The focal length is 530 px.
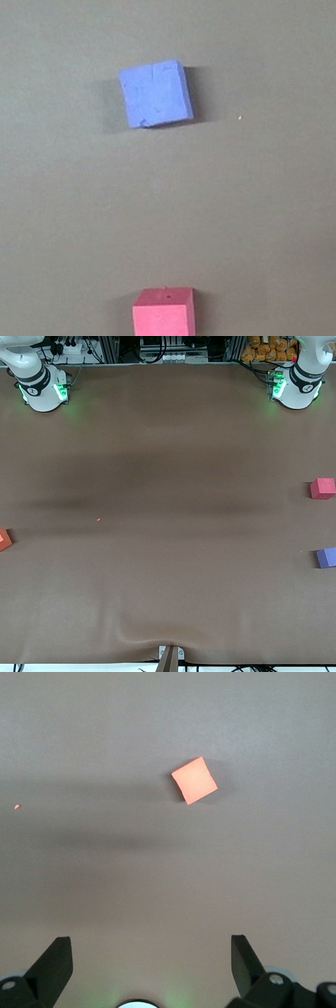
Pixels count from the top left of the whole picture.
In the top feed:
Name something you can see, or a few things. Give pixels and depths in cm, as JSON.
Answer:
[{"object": "red-pink cube", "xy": [162, 323], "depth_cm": 56.6}, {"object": "purple-blue cube", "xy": [156, 96], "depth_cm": 54.8}]

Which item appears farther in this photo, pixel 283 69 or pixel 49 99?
pixel 49 99

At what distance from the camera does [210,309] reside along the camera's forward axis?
0.616 metres

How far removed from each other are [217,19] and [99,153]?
199 millimetres

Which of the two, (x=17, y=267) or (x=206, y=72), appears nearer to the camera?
(x=206, y=72)

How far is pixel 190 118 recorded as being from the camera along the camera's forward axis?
600 mm

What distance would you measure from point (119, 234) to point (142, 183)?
6.8 centimetres

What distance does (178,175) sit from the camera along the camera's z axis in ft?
1.997

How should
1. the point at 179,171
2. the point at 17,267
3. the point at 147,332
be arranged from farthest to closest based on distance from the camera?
the point at 17,267, the point at 179,171, the point at 147,332

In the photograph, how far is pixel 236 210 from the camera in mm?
601

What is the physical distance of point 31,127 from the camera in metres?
0.630

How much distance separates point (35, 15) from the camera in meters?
0.618

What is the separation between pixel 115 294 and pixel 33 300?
0.102 metres

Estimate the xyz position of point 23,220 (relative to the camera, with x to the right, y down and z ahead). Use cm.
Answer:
(-16.8, 6.3, 64.1)

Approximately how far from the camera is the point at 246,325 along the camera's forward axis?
24.04 inches

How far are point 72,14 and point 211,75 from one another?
16.6 cm

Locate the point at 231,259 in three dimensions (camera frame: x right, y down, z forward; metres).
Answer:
(0.074, 0.107, 0.607)

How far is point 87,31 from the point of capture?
24.04 inches
